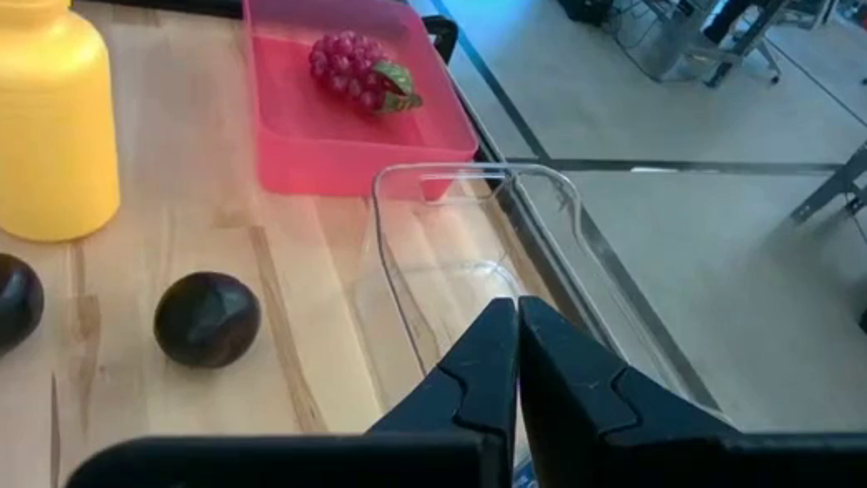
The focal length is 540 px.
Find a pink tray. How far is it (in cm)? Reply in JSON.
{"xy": [329, 146], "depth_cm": 41.5}
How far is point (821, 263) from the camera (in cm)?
250.3
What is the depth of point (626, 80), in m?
3.091
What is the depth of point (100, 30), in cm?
49.5
